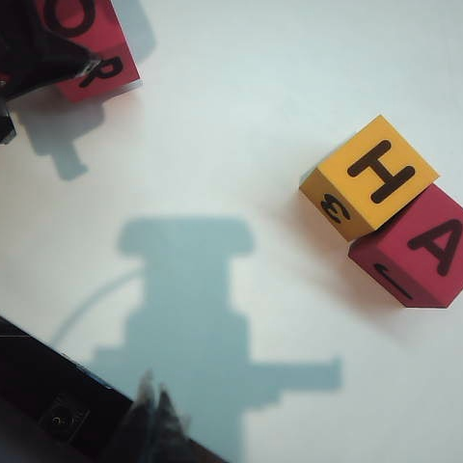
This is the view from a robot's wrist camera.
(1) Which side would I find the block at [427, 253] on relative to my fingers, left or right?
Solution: Right.
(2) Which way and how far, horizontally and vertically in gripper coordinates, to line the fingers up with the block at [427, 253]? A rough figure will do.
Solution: 13 cm right, 6 cm down.
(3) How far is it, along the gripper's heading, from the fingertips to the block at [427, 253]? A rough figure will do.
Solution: About 14 cm.
